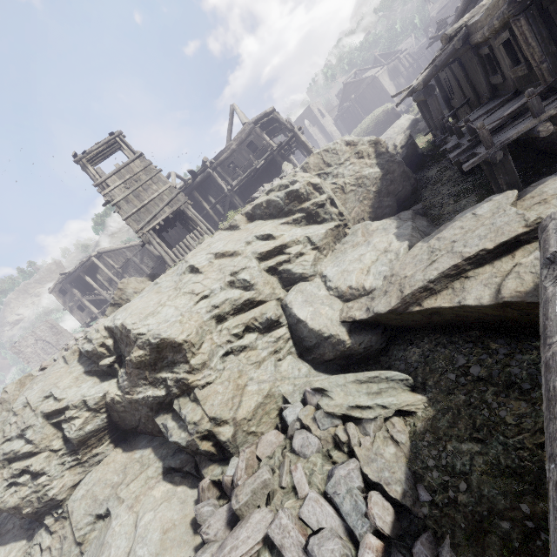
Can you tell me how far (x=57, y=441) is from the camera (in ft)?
32.3

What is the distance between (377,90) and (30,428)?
193 feet

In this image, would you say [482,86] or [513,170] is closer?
[513,170]

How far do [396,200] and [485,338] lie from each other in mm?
10666

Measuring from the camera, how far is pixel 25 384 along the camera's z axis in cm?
1168

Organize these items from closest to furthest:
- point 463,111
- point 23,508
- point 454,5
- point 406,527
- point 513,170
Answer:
point 406,527 → point 513,170 → point 23,508 → point 463,111 → point 454,5

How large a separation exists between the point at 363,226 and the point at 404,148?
901 centimetres

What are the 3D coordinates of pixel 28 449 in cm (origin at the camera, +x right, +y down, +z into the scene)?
(-859, 587, 956)

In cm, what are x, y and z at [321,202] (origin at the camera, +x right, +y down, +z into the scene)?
(197, -348, 1272)

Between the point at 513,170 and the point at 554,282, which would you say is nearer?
the point at 554,282

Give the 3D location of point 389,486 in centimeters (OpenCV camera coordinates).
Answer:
(210, 393, 528)

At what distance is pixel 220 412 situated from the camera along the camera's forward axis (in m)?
7.92

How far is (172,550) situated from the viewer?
6.89m

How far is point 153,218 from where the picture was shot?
17109mm

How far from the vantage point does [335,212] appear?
13.6m

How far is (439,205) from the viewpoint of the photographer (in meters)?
13.3

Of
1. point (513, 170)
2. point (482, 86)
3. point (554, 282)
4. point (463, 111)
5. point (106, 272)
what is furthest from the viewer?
point (106, 272)

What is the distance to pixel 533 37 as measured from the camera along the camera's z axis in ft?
26.0

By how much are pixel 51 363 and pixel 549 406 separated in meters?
15.1

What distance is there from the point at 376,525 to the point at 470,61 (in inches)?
704

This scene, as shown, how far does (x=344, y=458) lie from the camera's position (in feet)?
20.6

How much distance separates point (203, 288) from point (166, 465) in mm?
5993

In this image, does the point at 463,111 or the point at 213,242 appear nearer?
the point at 213,242
